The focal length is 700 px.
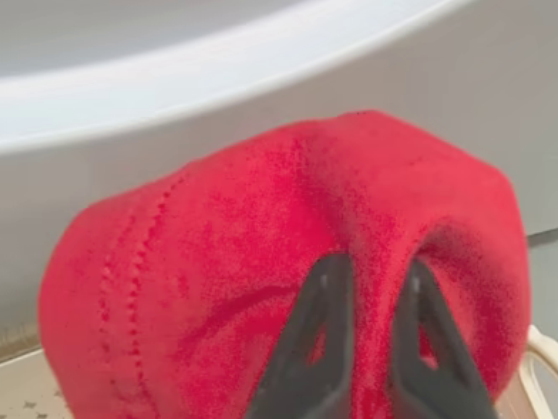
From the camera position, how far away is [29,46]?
0.198m

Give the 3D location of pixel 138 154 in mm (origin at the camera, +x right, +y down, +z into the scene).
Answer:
(-43, -17, 226)

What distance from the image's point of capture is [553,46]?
0.232 metres

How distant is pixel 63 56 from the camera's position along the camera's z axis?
0.203m

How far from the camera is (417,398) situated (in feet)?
0.232

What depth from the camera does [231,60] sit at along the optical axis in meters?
0.211

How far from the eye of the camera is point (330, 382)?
0.074 meters

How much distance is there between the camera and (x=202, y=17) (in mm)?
204

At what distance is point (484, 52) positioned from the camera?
224mm

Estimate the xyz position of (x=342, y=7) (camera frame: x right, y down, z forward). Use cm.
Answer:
(1.9, -6.0, 20.5)

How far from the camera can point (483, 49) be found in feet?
0.729
